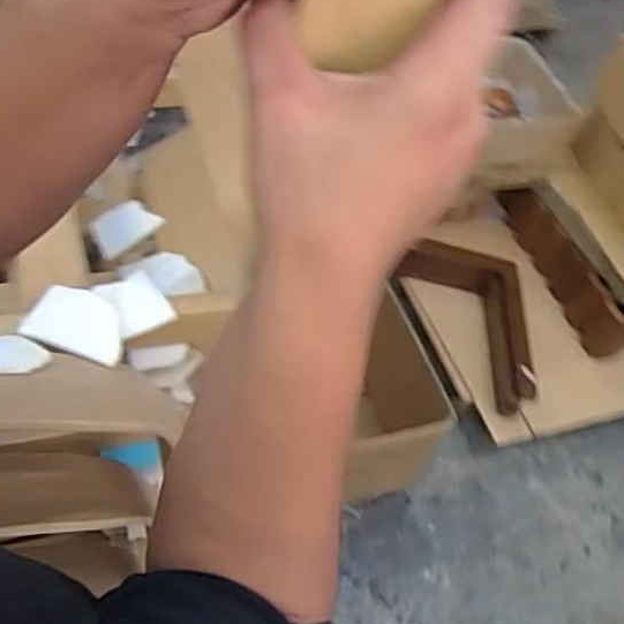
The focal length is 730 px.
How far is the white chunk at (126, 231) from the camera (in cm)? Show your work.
Edge pixels: (101, 258), (162, 217)
Real size ≈ 11.0 cm
Apparent size = √((162 - 101)² + (258 - 217)²) = 73 px
Depth = focal length × real size / apparent size = 730 × 11.0 / 73 = 110.0 cm
